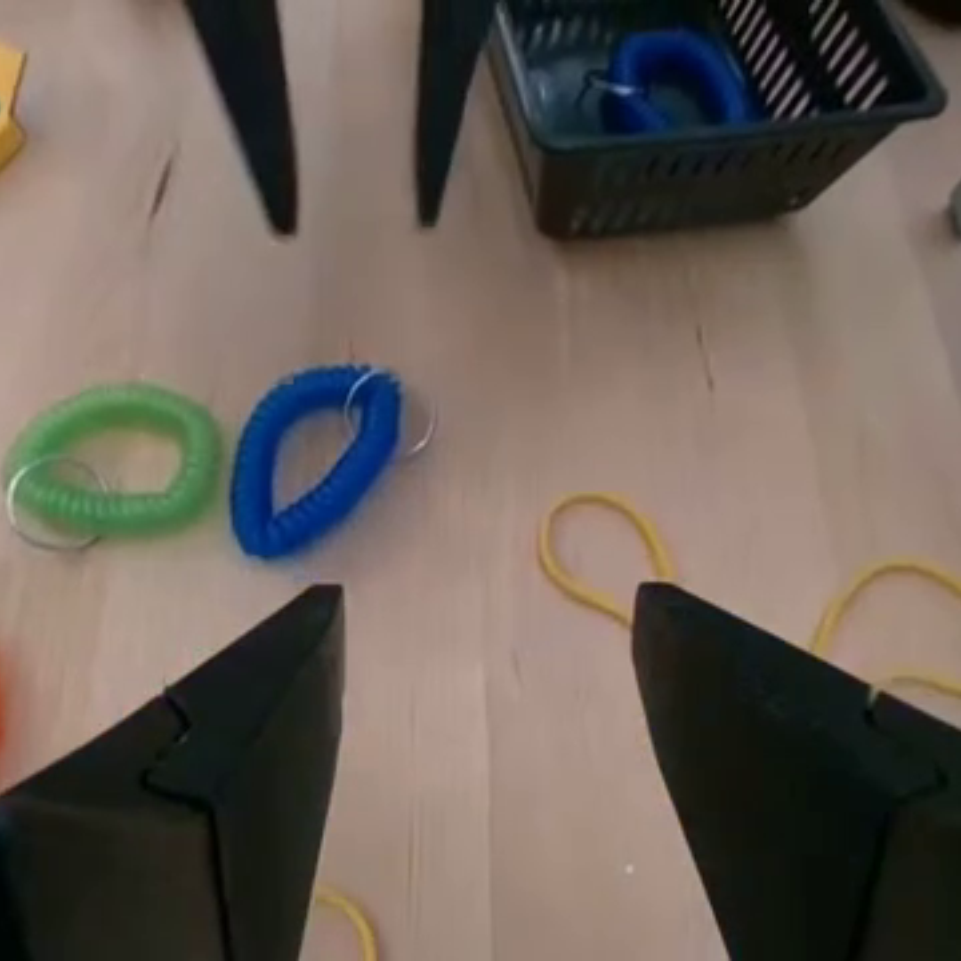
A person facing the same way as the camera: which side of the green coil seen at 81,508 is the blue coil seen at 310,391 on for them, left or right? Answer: right
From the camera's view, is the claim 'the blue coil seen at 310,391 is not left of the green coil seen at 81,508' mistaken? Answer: no
